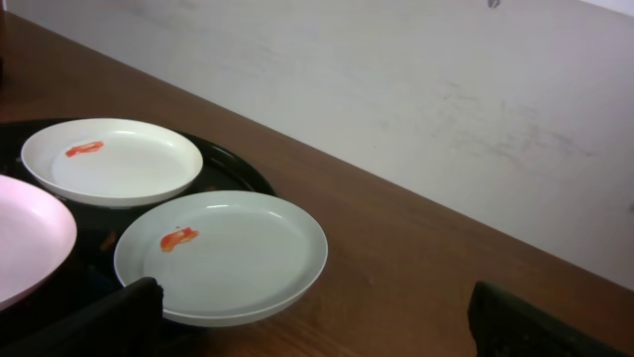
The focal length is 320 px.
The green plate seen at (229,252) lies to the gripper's left.
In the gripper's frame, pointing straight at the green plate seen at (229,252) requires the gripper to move down.
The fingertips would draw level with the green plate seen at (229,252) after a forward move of 19.9 cm.
